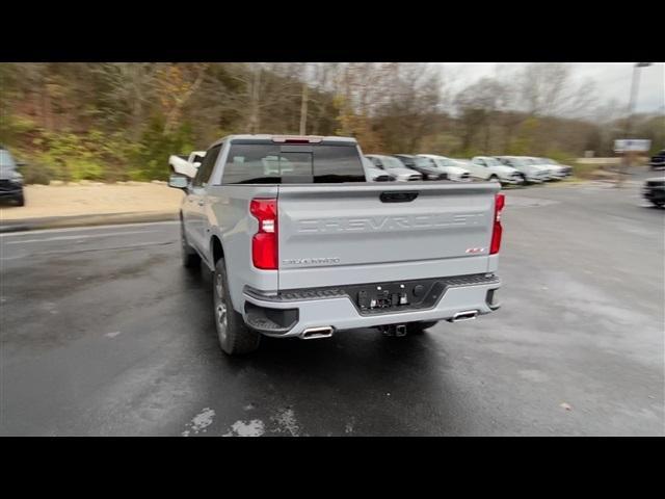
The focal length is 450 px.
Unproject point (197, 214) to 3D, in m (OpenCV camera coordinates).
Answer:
(-1.58, -0.41, 5.30)

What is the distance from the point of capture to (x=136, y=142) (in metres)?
22.3

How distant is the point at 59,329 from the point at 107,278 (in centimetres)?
205

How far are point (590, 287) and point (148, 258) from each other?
7.23 metres

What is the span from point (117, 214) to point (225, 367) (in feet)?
37.5

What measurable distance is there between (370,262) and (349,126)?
26712 millimetres

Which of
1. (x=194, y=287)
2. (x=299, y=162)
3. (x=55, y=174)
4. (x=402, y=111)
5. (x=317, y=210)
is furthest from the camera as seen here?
(x=402, y=111)

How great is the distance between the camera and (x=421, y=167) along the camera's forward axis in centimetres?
2438

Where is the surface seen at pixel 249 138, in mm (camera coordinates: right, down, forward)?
(-873, -1170, 4758)

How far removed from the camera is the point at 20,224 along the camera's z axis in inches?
444

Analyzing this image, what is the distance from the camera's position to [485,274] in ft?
12.1

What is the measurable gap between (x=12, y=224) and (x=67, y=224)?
46.5 inches

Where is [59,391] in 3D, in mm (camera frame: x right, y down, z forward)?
(-2092, 1088, 3451)

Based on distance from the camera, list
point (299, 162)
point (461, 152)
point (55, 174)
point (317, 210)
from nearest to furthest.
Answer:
1. point (317, 210)
2. point (299, 162)
3. point (55, 174)
4. point (461, 152)

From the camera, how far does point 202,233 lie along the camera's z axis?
16.6ft

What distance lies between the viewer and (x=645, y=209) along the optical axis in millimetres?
16172

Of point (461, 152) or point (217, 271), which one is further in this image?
point (461, 152)

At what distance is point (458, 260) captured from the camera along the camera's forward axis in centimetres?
354

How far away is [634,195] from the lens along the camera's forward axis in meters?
21.0

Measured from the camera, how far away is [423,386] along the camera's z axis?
144 inches

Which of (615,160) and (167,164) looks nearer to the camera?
(167,164)

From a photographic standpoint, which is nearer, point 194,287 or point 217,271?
point 217,271

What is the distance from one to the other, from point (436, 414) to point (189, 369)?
6.78 ft
